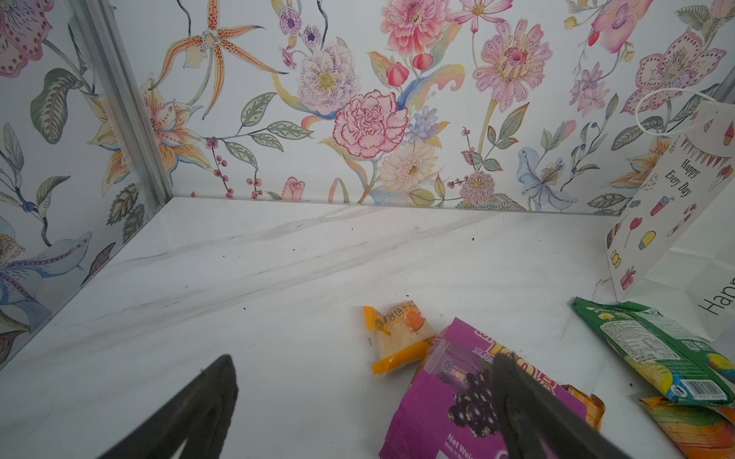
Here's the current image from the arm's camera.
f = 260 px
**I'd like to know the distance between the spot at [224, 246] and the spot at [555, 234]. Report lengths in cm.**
68 cm.

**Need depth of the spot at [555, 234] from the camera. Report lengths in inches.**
23 in.

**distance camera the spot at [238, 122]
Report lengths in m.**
0.52 m.

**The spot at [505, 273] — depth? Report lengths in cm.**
45 cm.

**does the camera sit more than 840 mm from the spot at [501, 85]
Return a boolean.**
False

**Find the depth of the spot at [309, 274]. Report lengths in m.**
0.41 m.

